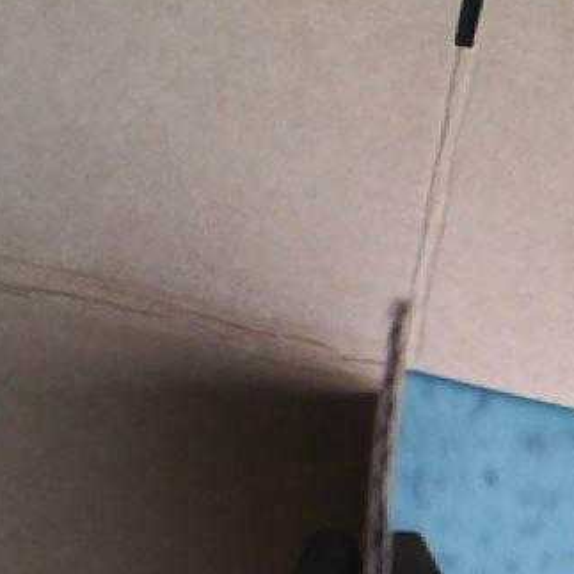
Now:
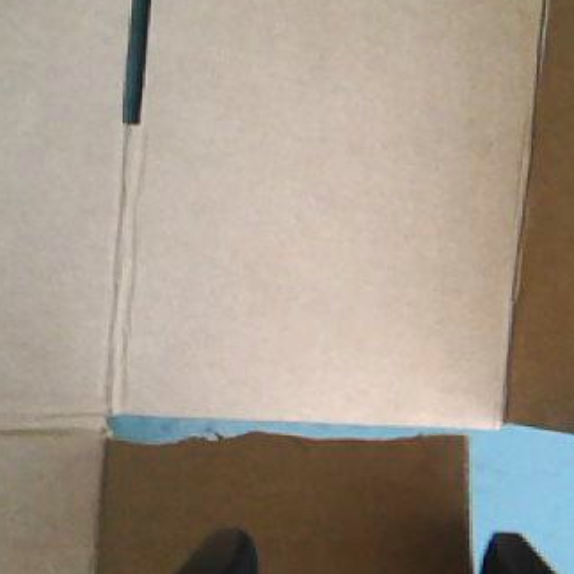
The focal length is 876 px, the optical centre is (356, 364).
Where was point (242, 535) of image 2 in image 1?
on the gripper
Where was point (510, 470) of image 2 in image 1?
out of view
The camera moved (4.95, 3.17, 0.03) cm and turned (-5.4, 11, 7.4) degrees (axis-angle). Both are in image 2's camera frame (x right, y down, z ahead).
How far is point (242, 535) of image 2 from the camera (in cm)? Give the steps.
Same point in image 1: it moves with the camera, so can't triangulate
Estimated depth: about 11.5 cm
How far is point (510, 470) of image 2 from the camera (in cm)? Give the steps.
Same point in image 1: out of view, so can't triangulate
Estimated depth: about 24.0 cm
